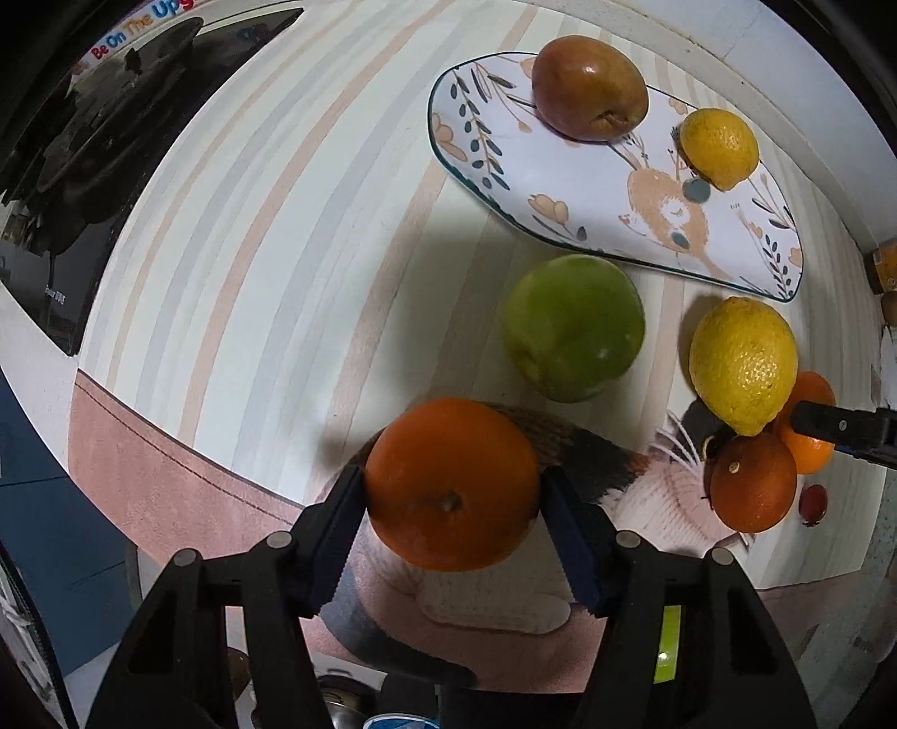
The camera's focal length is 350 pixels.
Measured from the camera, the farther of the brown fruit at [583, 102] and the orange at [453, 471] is the brown fruit.
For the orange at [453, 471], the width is six centimetres.
